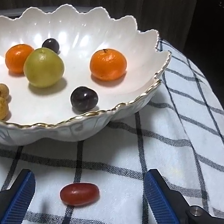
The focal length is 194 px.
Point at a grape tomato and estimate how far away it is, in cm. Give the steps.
Position in the image: (79, 194)
Opposite edges: (59, 194), (100, 194)
Apparent size = 100 - 59 = 41 px
Real size ≈ 3.1 cm
Depth = focal length × real size / apparent size = 194 × 3.1 / 41 = 14.7 cm
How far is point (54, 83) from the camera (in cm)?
22.1
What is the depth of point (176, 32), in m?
0.749
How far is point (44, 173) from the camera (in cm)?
16.2
